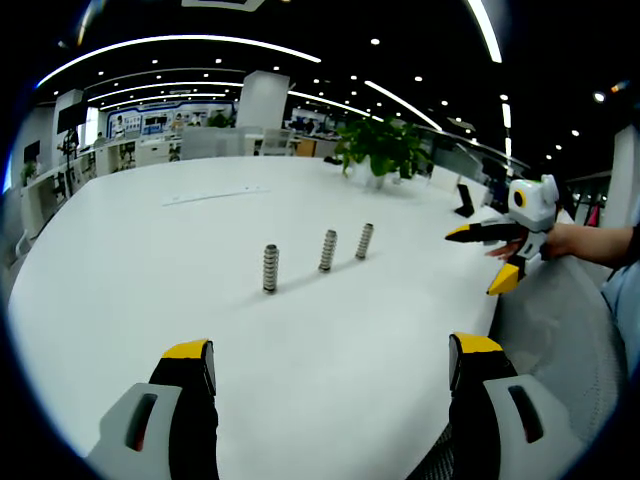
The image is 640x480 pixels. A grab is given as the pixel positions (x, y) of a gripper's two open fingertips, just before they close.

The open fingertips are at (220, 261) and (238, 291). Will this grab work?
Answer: No

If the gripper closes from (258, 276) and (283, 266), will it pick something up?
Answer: Yes

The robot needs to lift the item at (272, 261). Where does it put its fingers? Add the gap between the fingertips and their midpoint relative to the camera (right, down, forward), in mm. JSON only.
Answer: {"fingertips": [[259, 258], [284, 285]], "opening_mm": 54, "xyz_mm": [-64, 31, 223]}

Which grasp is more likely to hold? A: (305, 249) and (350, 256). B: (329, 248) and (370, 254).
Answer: A

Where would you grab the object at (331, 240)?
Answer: [[311, 243], [345, 262]]

